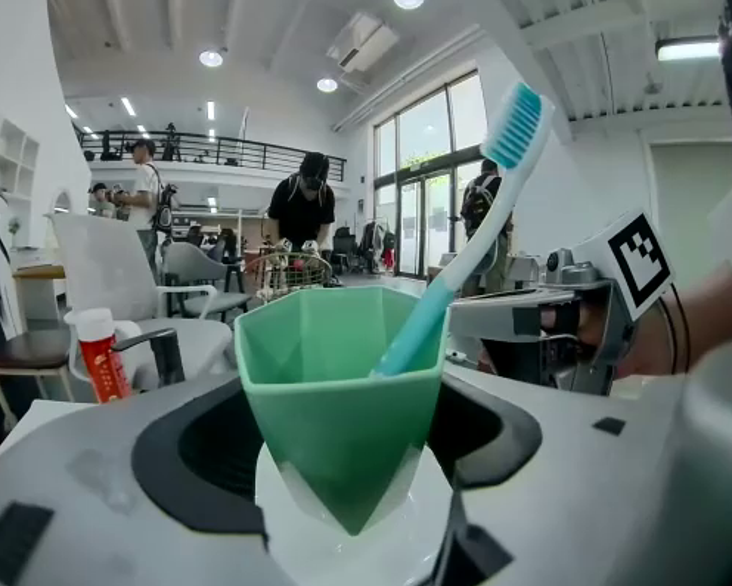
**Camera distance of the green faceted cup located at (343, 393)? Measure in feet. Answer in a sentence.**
In this image, the depth of the green faceted cup located at (343, 393) is roughly 0.2 ft.

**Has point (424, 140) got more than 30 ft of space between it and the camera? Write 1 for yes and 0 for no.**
0

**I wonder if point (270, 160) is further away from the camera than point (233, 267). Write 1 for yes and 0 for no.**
1

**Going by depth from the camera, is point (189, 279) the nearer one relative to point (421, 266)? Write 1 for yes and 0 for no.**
1

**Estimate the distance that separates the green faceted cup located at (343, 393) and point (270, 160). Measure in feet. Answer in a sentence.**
The 3D distance between the green faceted cup located at (343, 393) and point (270, 160) comes to 22.0 ft.

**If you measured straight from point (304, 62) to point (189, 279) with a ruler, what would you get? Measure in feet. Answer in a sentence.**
In the real scene, point (304, 62) and point (189, 279) are separated by 21.1 ft, point to point.

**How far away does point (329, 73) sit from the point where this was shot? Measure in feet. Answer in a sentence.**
The scene depth at point (329, 73) is 14.0 ft.

